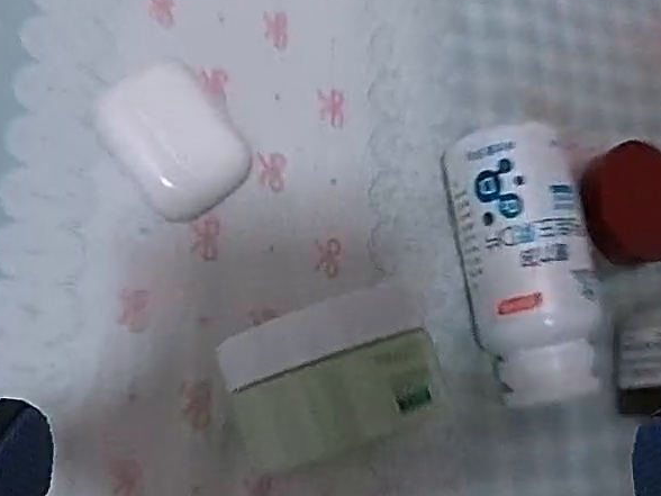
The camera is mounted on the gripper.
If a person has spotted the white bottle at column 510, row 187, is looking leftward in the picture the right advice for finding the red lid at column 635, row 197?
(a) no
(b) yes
(a) no
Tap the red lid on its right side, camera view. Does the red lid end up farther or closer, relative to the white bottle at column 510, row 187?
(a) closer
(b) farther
(a) closer
